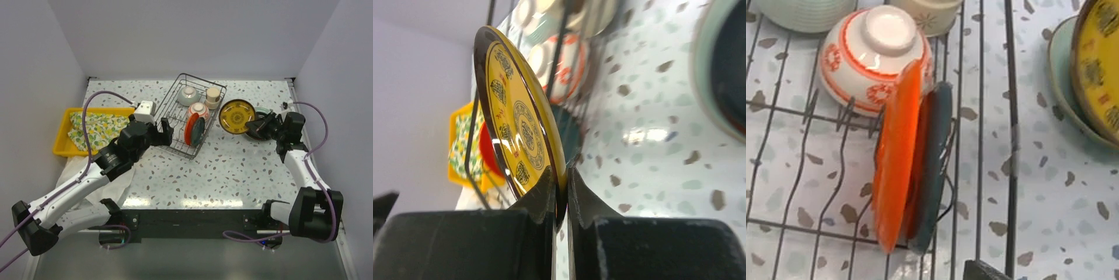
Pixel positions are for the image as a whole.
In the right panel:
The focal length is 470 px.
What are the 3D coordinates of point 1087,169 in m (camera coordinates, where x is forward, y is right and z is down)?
(0.534, 0.167, 0.034)

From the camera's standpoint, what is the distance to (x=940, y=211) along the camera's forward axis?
0.444 metres

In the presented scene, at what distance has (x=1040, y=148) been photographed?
1.722 ft

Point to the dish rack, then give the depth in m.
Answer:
(772, 221), 0.382 m

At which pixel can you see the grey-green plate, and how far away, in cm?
(1058, 71), 55.4 cm

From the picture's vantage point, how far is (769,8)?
0.440m

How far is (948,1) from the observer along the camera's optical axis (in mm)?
474

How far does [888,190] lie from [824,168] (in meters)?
0.135

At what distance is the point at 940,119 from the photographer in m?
0.330

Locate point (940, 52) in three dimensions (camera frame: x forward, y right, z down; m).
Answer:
(0.539, 0.007, -0.096)

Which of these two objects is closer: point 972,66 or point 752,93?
point 752,93

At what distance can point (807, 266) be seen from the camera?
0.375m

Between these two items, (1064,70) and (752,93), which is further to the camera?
(1064,70)

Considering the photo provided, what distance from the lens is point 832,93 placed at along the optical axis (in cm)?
43.1

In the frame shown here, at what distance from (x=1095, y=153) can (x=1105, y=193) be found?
0.159ft

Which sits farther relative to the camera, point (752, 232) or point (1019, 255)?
point (1019, 255)

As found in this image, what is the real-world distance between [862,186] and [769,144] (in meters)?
0.094

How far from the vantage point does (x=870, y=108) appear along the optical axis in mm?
428
